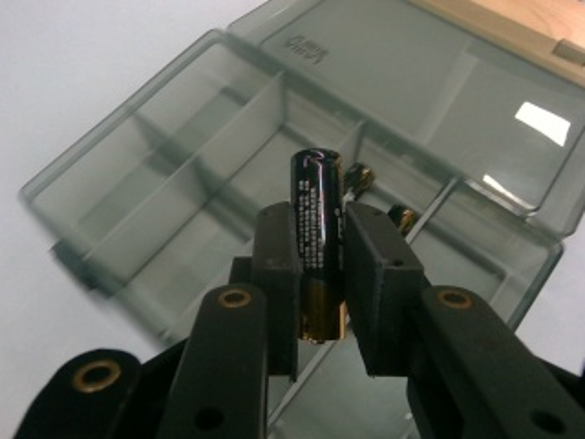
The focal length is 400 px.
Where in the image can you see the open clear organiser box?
(170, 154)

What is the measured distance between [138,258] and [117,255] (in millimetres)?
16

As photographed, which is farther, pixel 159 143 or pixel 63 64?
pixel 63 64

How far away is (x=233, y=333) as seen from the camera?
0.062m

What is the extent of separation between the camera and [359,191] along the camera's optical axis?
0.656ft

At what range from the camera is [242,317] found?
0.216 feet

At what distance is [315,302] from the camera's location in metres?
0.096

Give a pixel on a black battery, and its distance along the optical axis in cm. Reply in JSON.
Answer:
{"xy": [315, 227], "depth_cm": 10.0}

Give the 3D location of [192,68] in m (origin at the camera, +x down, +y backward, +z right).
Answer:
(-0.082, -0.215, -0.054)

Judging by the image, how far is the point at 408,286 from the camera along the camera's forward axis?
0.076 m

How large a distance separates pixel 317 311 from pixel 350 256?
0.051 feet

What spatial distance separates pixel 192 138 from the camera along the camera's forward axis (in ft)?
0.753

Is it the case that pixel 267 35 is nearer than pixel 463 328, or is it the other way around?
pixel 463 328

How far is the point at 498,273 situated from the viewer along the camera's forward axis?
0.194 m

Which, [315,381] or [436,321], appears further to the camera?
[315,381]

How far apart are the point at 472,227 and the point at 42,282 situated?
221 millimetres

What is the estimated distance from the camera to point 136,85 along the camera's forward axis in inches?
9.71

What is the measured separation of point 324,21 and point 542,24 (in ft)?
0.502

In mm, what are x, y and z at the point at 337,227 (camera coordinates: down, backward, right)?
(2, -102, 11)
